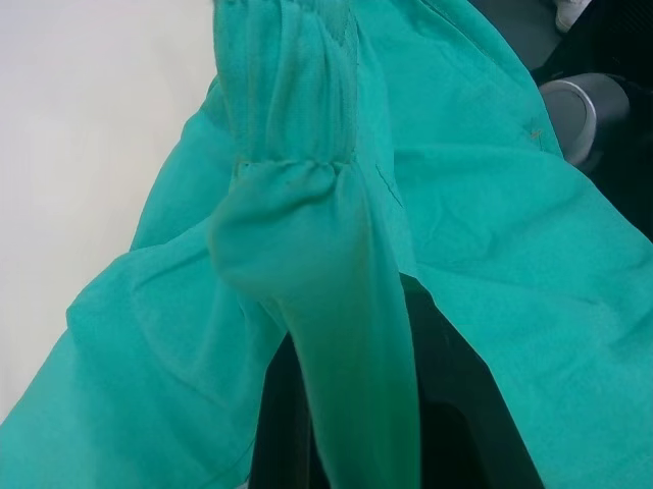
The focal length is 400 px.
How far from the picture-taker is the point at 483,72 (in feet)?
0.55

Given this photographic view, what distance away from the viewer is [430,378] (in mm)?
62

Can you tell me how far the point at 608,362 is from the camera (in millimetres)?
109

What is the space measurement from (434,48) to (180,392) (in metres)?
0.16

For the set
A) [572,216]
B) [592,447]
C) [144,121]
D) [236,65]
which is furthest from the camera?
[144,121]

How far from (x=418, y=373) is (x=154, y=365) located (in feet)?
0.29

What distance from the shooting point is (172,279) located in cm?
13.3

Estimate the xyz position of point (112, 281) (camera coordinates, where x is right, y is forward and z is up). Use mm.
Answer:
(-73, 137, -12)

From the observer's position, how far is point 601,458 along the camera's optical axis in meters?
0.10

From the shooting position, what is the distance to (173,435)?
4.48 inches

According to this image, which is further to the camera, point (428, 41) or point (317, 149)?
point (428, 41)

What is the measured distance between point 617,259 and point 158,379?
15.0 cm

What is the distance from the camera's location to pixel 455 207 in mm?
133

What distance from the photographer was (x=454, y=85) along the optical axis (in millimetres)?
163

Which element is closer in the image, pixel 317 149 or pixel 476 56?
pixel 317 149

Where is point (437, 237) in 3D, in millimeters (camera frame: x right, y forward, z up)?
(35, 127, 3)

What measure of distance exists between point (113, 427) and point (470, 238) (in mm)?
122

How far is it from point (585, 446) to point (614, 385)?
1.9cm

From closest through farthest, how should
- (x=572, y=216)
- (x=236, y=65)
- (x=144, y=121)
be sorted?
(x=236, y=65) < (x=572, y=216) < (x=144, y=121)

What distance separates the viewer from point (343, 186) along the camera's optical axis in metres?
0.07

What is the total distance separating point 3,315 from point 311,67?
0.659 ft

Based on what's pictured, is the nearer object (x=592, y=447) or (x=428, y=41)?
(x=592, y=447)

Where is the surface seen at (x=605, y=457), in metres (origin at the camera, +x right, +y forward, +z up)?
(0.068, 0.097, -0.052)
